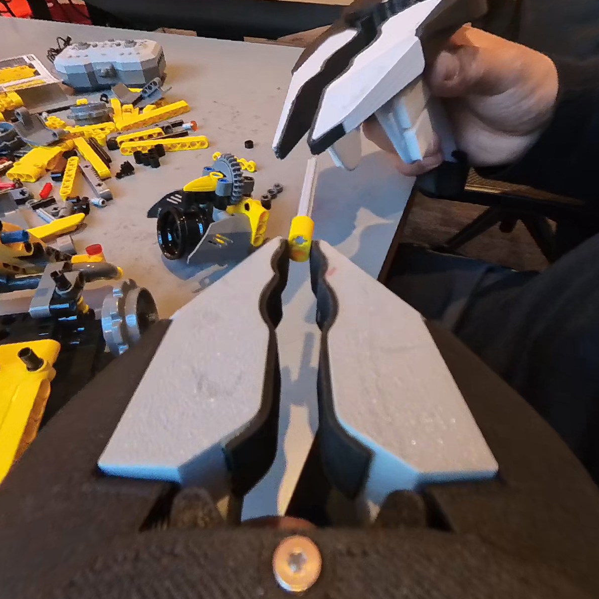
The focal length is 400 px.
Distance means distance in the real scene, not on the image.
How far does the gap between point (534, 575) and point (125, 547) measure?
51 millimetres

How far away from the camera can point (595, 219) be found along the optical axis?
0.336 metres

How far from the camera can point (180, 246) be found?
8.68 inches

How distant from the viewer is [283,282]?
12.2 centimetres

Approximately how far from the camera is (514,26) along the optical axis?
2.499 ft

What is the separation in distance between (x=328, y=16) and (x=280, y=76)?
0.131 meters

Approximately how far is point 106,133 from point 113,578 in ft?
1.229

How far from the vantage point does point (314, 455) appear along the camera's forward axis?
16.9 cm

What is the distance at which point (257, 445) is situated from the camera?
0.073 metres

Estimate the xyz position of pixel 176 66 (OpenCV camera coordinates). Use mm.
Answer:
(-147, -281, 469)

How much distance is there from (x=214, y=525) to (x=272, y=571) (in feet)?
0.038

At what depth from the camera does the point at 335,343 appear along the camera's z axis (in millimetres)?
90

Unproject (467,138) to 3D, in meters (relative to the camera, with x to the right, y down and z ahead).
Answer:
(0.109, -0.106, 0.257)

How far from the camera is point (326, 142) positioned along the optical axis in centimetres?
15.8
